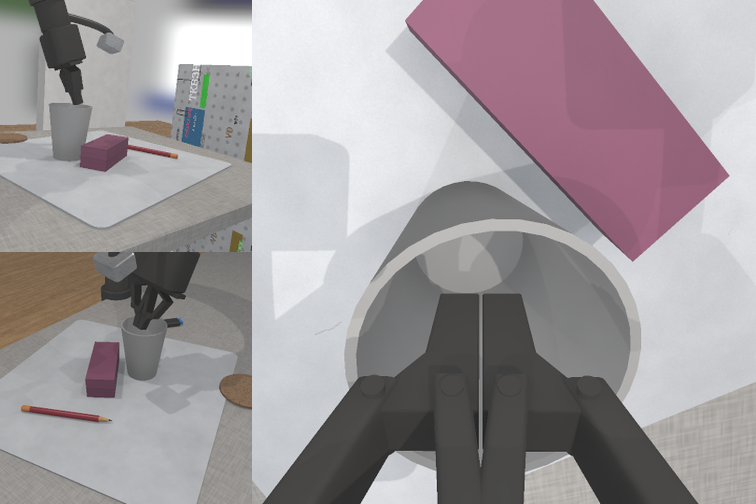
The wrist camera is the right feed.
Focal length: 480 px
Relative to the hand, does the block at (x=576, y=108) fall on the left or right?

right

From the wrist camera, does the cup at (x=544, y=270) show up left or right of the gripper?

right

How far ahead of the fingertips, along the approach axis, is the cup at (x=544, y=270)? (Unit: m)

0.063 m

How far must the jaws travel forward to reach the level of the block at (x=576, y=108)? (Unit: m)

0.078 m

